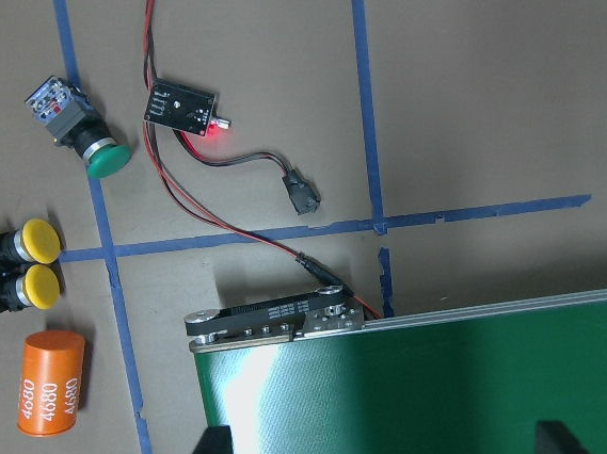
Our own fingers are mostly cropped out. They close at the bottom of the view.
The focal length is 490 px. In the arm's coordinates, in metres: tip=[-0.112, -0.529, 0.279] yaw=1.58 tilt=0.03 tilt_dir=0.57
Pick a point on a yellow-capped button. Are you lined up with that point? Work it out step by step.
Yellow-capped button: at (41, 282)
Going straight down, the gripper lands at: (352, 279)
Gap right in the picture ≈ -0.265 m
Gap up in the picture ≈ 0.007 m
Picture right, in the arm's axes = (cos(yaw), sin(yaw)) = (cos(1.58), sin(1.58)) = (-0.009, 1.000)
Picture up, in the arm's axes = (-sin(yaw), cos(yaw)) = (-1.000, -0.009)
Move = gap right · picture right + gap up · picture up = -0.265 · (-0.009, 1.000) + 0.007 · (-1.000, -0.009) = (-0.005, -0.265) m
Goal = tip + move = (-0.112, -0.529) + (-0.005, -0.265) = (-0.117, -0.794) m
Distance to move = √((-0.005)² + (-0.265)²) = 0.265 m
Lined up (within 0.02 m)? 0.265 ≥ 0.02, so no
